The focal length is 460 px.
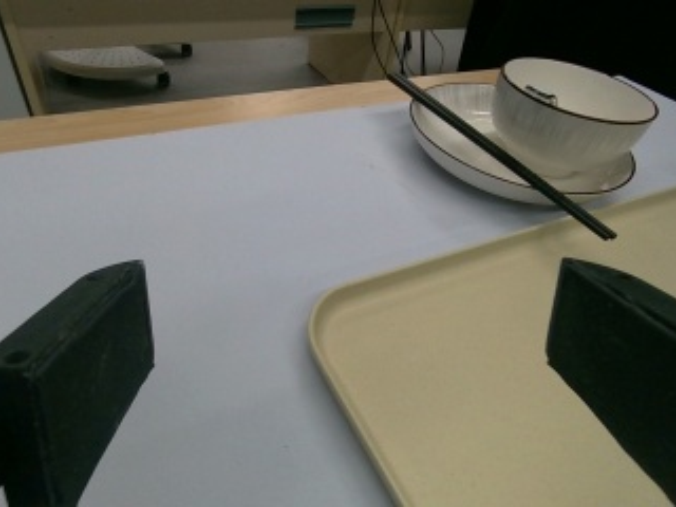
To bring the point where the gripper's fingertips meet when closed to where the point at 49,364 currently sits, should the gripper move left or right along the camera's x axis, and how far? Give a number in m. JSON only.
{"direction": "left", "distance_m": 0.040}

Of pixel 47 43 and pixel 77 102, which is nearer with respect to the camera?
pixel 47 43

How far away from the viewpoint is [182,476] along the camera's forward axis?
0.177 m

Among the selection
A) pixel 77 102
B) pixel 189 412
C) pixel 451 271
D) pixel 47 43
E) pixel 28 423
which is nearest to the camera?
pixel 28 423

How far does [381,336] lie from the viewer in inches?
9.52

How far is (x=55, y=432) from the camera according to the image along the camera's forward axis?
6.2 cm

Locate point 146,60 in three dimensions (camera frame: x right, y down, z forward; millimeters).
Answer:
(-704, -712, 1633)

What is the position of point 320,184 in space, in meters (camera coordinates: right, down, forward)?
(-0.014, -0.051, 0.341)

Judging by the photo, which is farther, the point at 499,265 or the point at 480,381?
the point at 499,265

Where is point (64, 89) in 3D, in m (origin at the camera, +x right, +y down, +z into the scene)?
(-0.994, -0.596, 1.585)

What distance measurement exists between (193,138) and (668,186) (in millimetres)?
408

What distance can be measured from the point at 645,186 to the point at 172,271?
0.395m

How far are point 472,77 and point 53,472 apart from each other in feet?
2.112

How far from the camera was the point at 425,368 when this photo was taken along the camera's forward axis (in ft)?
0.760

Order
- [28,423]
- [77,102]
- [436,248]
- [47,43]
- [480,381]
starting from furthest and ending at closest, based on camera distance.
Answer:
[77,102] > [47,43] > [436,248] > [480,381] > [28,423]

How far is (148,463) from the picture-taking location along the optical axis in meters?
0.178

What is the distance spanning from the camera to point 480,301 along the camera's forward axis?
27.2cm

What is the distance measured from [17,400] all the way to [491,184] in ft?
1.043

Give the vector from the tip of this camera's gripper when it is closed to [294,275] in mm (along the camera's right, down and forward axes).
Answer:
(-26, 5, 154)

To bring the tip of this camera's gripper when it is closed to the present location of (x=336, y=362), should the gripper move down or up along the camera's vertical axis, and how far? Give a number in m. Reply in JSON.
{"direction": "down", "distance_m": 0.046}

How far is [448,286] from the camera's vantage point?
277 millimetres

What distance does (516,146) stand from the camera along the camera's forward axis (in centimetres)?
36.3

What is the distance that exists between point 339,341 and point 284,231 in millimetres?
93

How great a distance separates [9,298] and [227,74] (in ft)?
5.965

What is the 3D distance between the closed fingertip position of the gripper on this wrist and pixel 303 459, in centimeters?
11.0

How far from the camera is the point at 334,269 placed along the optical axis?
0.277 m

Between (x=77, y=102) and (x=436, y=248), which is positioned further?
(x=77, y=102)
